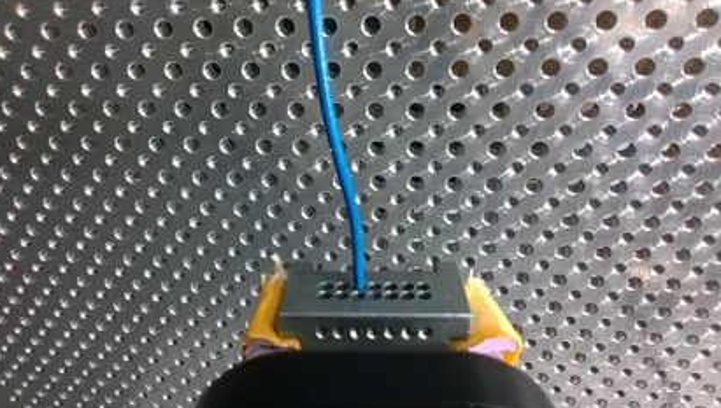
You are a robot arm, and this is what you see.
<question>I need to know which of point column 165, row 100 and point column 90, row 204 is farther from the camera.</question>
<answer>point column 90, row 204</answer>
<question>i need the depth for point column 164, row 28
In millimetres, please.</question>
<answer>261</answer>
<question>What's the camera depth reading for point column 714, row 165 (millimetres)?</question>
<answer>250</answer>
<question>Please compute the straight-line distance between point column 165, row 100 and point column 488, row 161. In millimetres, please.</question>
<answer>168</answer>
